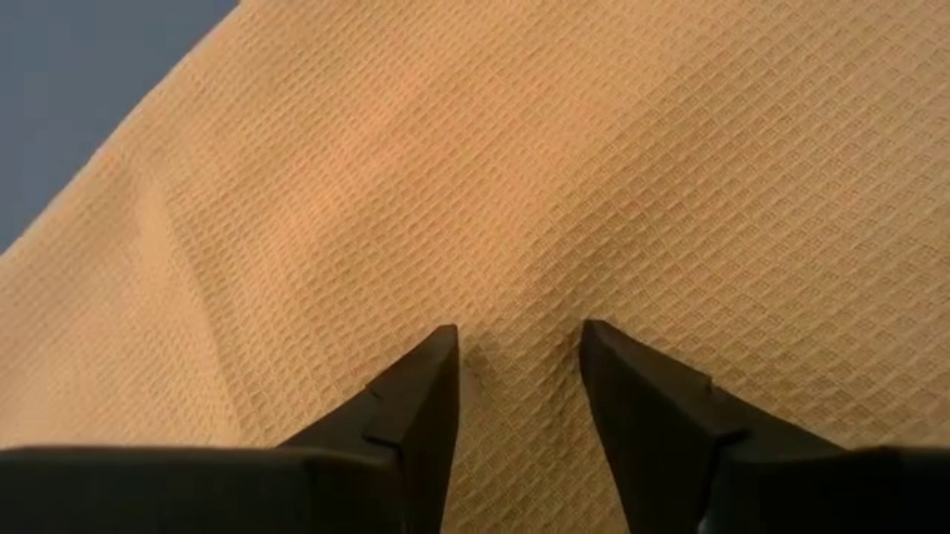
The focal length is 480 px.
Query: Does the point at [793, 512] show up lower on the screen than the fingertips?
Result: yes
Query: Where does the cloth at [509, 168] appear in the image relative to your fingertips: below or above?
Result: above
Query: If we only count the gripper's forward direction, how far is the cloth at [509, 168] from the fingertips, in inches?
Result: 1
